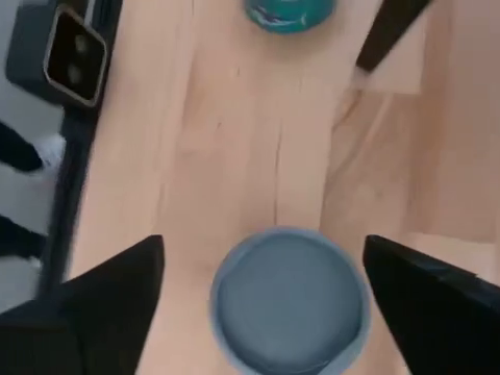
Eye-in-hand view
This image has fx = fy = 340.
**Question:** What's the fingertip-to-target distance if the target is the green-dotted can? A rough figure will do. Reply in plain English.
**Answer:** Close to 14 cm.

